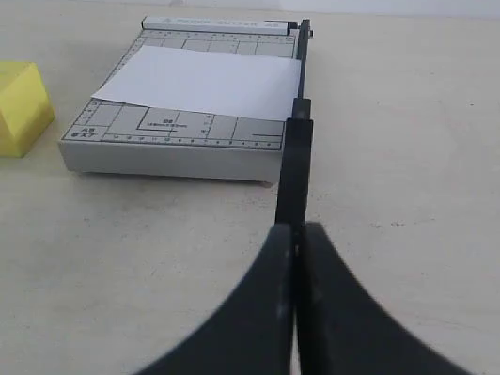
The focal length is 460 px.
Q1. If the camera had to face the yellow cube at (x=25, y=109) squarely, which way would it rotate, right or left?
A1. left

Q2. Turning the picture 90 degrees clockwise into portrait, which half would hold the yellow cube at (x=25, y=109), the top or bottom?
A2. top

